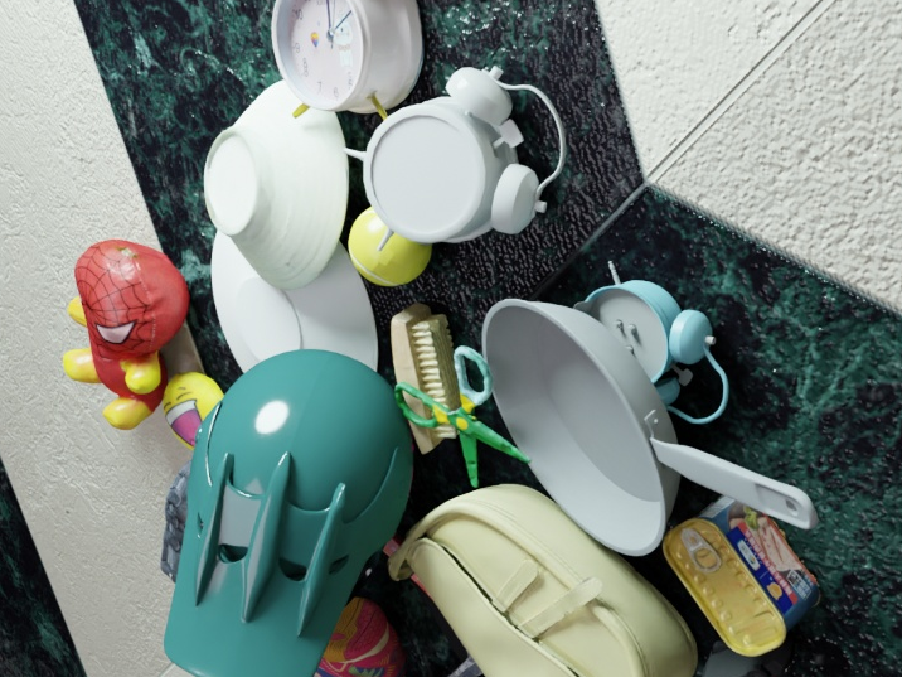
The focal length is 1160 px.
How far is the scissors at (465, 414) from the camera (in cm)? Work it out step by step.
Edge pixels: (464, 346), (519, 459)
Real span across the line of sight: about 9.7 cm
Span in the image = sqrt((519 - 464)^2 + (459 - 346)^2) = 126 px
Depth = focal length * real span / span in the image = 1160 * 9.7 / 126 = 89.3 cm
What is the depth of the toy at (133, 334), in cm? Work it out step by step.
Edge pixels: (157, 249), (113, 427)
Real span across the line of sight: about 18.9 cm
Span in the image = sqrt((157 - 113)^2 + (427 - 249)^2) = 183 px
Depth = focal length * real span / span in the image = 1160 * 18.9 / 183 = 119.8 cm
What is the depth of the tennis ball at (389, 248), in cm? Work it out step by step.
Edge pixels: (350, 227), (422, 273)
Real span across the line of sight: about 6.7 cm
Span in the image = sqrt((422 - 350)^2 + (273 - 227)^2) = 85 px
Depth = focal length * real span / span in the image = 1160 * 6.7 / 85 = 91.4 cm
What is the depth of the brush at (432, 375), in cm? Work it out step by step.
Edge pixels: (413, 304), (433, 448)
Real span across the line of sight: about 11.9 cm
Span in the image = sqrt((433 - 413)^2 + (448 - 304)^2) = 145 px
Depth = focal length * real span / span in the image = 1160 * 11.9 / 145 = 95.2 cm
